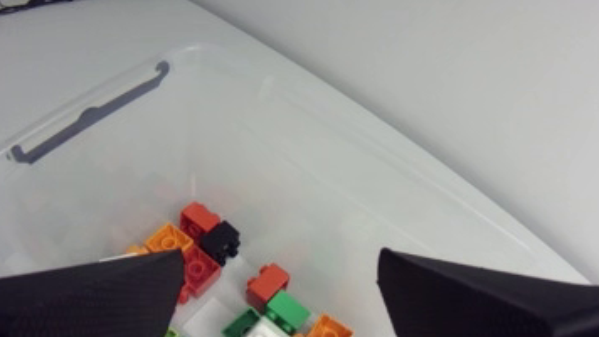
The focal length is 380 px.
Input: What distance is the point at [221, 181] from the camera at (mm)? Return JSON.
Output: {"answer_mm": 308}
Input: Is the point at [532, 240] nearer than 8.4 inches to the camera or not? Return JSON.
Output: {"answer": false}
